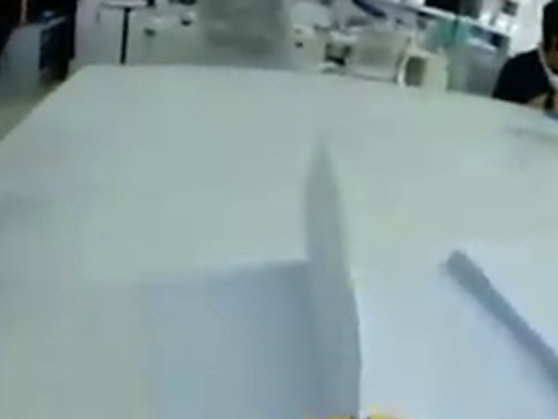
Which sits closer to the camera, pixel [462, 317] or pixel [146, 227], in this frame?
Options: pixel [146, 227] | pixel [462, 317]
pixel [462, 317]
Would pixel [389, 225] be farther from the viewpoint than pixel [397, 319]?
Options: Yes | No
Yes
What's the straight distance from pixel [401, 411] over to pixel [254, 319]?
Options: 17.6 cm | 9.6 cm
9.6 cm
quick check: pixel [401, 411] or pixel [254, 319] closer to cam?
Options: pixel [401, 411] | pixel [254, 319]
pixel [401, 411]
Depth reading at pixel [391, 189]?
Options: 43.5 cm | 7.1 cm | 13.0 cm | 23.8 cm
43.5 cm
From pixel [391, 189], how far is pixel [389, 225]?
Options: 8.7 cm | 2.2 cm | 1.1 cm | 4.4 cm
8.7 cm
